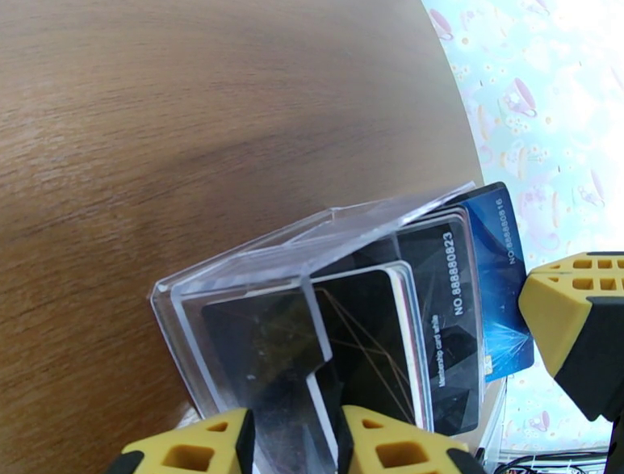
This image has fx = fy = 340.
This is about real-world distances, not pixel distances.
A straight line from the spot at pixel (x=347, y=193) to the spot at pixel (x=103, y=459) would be 15 cm long.
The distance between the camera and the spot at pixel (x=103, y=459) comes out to 7 cm.
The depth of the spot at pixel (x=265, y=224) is 13 cm.
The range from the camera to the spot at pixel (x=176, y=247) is 10 cm.
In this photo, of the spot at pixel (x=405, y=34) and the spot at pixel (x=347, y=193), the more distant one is the spot at pixel (x=405, y=34).
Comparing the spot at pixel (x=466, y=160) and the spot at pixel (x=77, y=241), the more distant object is the spot at pixel (x=466, y=160).
